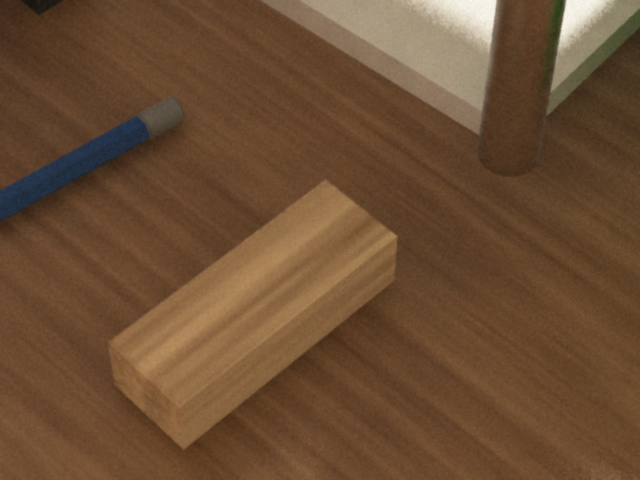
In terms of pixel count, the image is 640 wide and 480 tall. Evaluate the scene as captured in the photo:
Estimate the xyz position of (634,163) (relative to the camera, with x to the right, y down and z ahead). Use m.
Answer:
(0.092, -0.022, 0.483)

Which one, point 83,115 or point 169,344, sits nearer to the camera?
point 169,344

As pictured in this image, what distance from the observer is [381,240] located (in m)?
0.437

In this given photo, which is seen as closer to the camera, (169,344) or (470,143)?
(169,344)

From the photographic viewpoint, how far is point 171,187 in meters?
0.476

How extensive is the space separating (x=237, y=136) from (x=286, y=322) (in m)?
0.086

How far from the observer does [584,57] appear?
495 mm

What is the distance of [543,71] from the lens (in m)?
0.447

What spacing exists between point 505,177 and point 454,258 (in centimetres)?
3.4

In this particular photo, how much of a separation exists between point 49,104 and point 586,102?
0.162m

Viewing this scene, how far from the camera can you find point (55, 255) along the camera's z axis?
0.461 metres

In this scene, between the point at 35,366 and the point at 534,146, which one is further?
the point at 534,146

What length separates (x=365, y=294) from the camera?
1.465 ft

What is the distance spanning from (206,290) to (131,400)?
0.035 meters

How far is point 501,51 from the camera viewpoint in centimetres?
44.3

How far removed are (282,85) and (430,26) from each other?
0.049 meters

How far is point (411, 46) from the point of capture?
497 millimetres

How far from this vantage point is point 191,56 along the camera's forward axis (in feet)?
1.668

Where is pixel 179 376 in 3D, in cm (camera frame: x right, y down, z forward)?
(-3.5, 3.4, 41.0)

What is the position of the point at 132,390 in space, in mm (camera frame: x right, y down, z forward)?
(-48, 39, 425)

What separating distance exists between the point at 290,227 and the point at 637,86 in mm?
129
